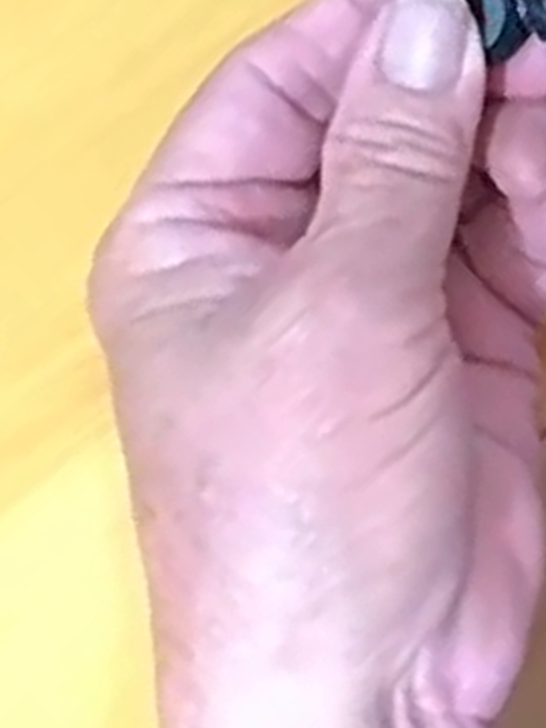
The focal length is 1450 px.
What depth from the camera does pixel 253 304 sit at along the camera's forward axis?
196 mm

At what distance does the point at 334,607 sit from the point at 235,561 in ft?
0.046

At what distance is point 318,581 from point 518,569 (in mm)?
40

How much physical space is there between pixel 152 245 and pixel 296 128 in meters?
0.029

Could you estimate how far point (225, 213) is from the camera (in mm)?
215

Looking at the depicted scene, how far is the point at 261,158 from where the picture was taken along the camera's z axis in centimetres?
21.8

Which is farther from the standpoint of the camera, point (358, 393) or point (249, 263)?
point (249, 263)

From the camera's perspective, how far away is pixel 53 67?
274 mm

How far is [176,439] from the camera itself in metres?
0.193

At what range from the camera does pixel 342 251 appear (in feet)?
0.628

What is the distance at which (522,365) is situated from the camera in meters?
0.228

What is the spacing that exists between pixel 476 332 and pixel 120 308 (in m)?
0.055

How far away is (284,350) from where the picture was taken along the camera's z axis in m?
0.187

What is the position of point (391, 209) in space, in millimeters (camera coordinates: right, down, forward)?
(16, -21, 196)

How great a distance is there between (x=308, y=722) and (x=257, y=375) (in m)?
0.045

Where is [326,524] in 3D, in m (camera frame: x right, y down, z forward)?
(0.007, 0.020, 0.186)

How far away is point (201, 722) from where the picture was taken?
0.193m

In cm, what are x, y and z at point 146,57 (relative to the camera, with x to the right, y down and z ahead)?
(-2.4, -5.8, 27.3)

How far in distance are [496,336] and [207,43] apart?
0.087 meters
